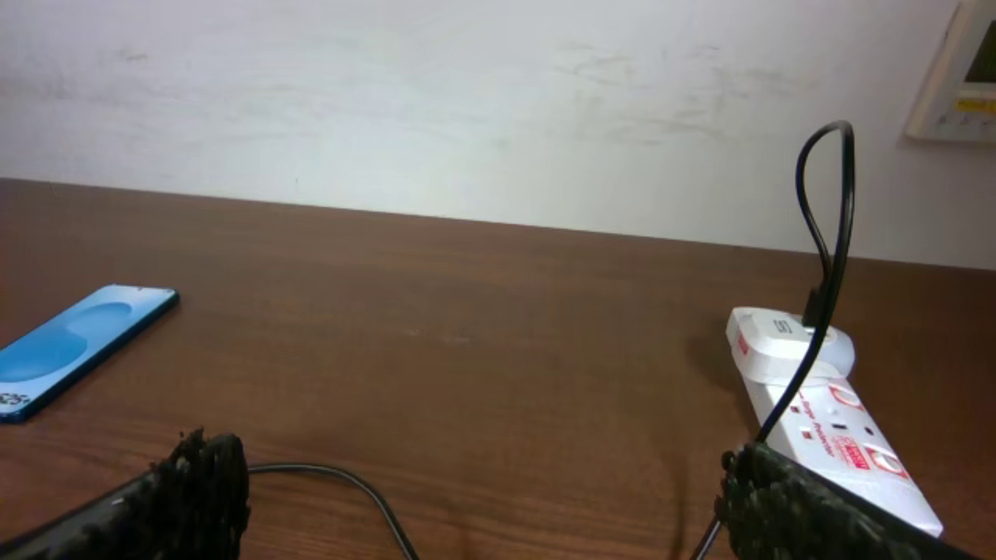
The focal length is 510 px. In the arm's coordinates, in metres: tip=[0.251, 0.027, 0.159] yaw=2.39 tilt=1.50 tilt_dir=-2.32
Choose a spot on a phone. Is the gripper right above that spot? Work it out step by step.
Phone: at (59, 350)
Going straight down, the gripper lands: below the picture
Gap right in the picture ≈ -0.323 m
Gap up in the picture ≈ 0.231 m
Picture right, in the arm's axes = (cos(yaw), sin(yaw)) = (cos(2.39), sin(2.39)) = (-0.731, 0.683)
Picture up, in the arm's axes = (-sin(yaw), cos(yaw)) = (-0.683, -0.731)
Move = gap right × picture right + gap up × picture up = -0.323 × (-0.731, 0.683) + 0.231 × (-0.683, -0.731) = (0.078, -0.389) m
New position = tip + move = (0.251, 0.027) + (0.078, -0.389) = (0.329, -0.362) m
Length of the move = √(0.078² + (-0.389)²) = 0.397 m
Lined up (within 0.02 m)? 0.397 ≥ 0.02, so no
